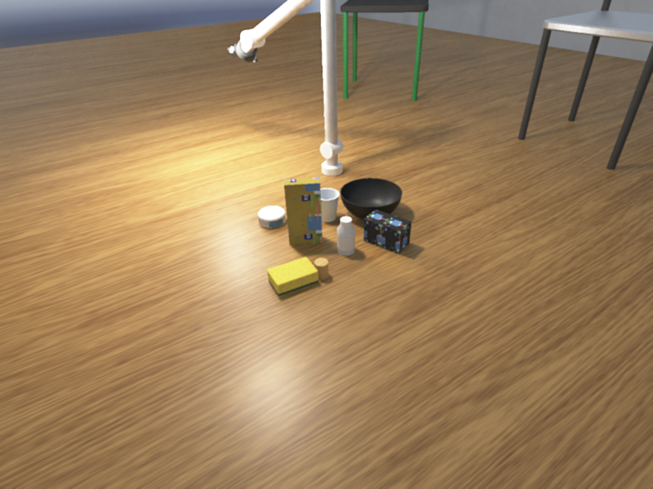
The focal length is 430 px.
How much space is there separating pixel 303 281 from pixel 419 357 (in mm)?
341

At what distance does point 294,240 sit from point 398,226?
299 mm

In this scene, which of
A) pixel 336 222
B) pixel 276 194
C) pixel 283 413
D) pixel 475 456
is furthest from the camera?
pixel 276 194

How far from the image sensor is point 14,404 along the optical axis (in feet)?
2.712

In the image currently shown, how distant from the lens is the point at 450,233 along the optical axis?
4.171ft

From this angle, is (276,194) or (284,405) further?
(276,194)

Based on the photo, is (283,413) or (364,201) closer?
(283,413)

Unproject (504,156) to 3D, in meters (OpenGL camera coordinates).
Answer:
(0.710, 0.350, -1.710)

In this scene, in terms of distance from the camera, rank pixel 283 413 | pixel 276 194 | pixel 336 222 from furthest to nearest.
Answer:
pixel 276 194 → pixel 336 222 → pixel 283 413

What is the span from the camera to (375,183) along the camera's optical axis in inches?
55.78

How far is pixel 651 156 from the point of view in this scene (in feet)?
5.511

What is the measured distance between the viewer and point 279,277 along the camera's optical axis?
3.494 feet

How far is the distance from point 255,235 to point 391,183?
467 millimetres

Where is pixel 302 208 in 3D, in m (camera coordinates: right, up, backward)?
(-0.066, 0.100, -1.179)

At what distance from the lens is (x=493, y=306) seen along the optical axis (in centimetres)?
101.4

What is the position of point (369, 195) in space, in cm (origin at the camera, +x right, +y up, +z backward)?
(14.2, 16.4, -142.4)

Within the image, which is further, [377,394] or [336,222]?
[336,222]

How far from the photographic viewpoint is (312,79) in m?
2.786

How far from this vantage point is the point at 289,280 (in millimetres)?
1054

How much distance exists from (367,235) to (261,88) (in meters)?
1.770

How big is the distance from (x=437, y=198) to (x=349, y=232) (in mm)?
446

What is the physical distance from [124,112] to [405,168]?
5.234ft

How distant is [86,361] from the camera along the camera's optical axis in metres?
0.909
